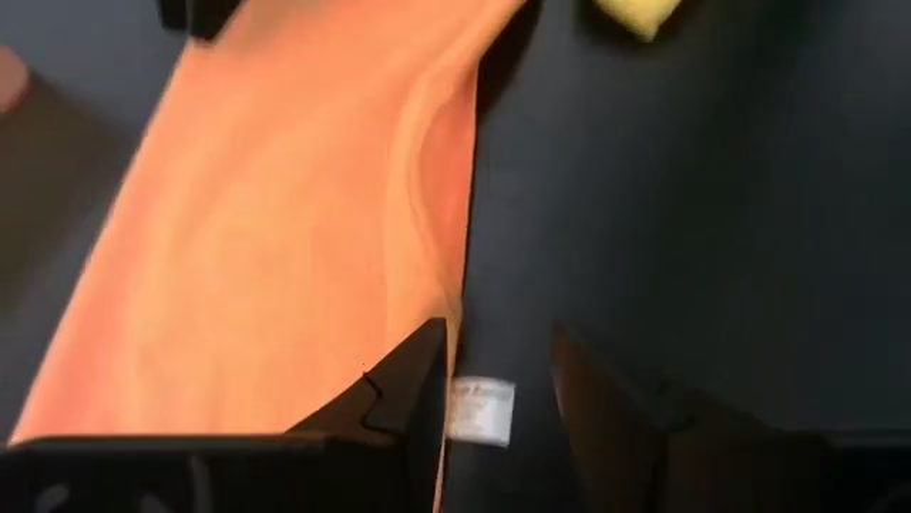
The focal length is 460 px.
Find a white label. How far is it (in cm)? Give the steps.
Position in the image: (481, 409)
Endpoints: (477, 444), (484, 377)
Span in the image = √((484 − 477)² + (444 − 377)²) = 67 px
Physical span ≈ 2.5 cm
Depth = focal length × physical span ÷ span in the image = 460 × 2.5 ÷ 67 = 17.2 cm
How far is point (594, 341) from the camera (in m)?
0.092
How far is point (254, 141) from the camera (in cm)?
24.1
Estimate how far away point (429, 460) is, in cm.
7.9
